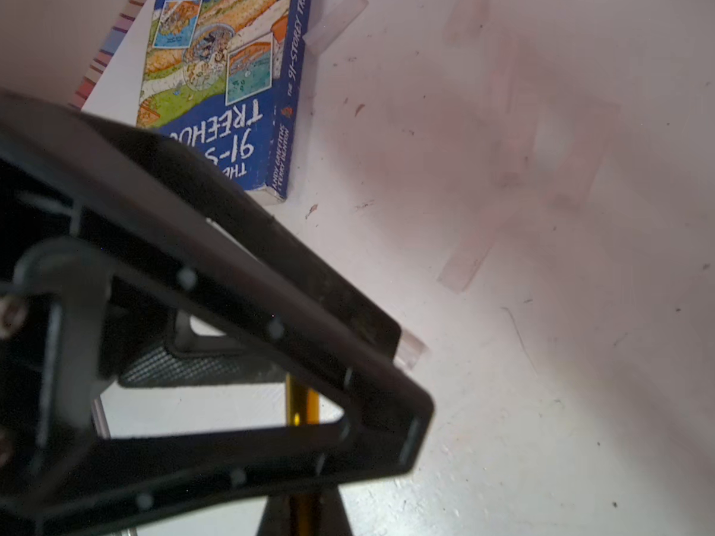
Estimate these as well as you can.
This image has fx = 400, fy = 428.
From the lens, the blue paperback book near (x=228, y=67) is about 275 mm away.
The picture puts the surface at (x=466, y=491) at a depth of 183 mm.
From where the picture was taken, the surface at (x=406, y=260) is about 218 mm away.
